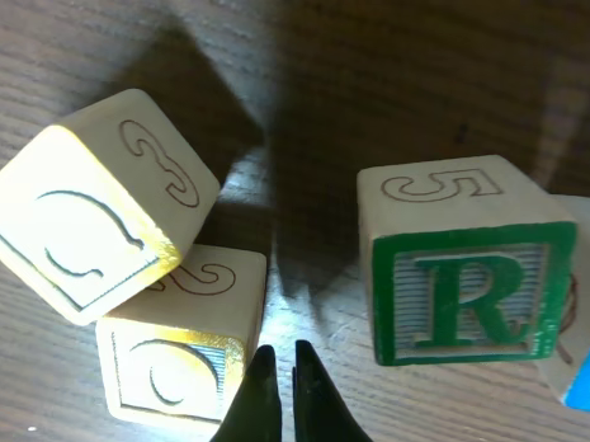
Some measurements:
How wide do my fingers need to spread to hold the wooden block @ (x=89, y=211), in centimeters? 4.1 cm.
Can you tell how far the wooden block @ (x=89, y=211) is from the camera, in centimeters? 6.7 cm.
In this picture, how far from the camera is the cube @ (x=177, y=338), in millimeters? 79 mm.
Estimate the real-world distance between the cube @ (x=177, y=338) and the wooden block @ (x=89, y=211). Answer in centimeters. 2.9 cm.
